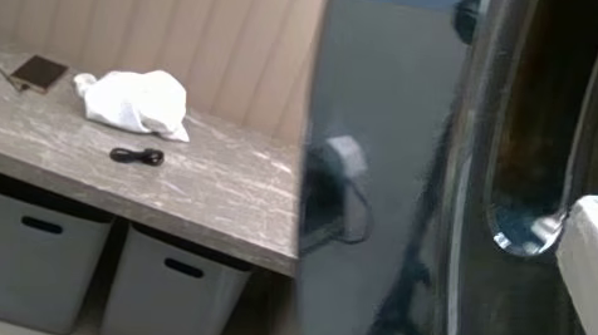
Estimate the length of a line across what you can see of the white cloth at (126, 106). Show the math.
Real size ≈ 21.3 cm
Endpoints: (82, 106), (186, 106)
Size in pixels = 186 − 82 = 104 px
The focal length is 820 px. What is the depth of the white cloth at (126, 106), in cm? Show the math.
Depth = focal length × real size / size in pixels = 820 × 21.3 / 104 = 167.9 cm
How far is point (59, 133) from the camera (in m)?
1.485
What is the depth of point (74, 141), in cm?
147.7
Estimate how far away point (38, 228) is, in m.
1.519
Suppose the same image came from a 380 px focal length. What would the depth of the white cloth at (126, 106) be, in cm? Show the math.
Depth = focal length × real size / size in pixels = 380 × 21.3 / 104 = 77.8 cm
